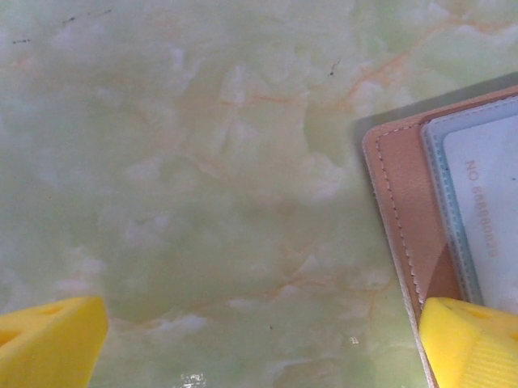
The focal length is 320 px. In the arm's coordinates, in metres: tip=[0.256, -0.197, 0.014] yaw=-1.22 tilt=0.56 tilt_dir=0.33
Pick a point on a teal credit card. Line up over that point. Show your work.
Teal credit card: at (472, 143)
Spot straight below the gripper: (262, 291)
Gap right in the image ≈ 0.059 m
Gap up in the image ≈ 0.044 m
Image right, in the arm's axes = (cos(yaw), sin(yaw)) = (cos(-1.22), sin(-1.22)) = (0.344, -0.939)
Image up, in the arm's axes = (-sin(yaw), cos(yaw)) = (0.939, 0.344)
Move = gap right × image right + gap up × image up = 0.059 × (0.344, -0.939) + 0.044 × (0.939, 0.344) = (0.062, -0.040) m
New position = tip + move = (0.256, -0.197) + (0.062, -0.040) = (0.318, -0.237) m
Distance to move = √(0.062² + (-0.040)²) = 0.074 m
Already lined up (within 0.02 m)? 0.074 ≥ 0.02, so no
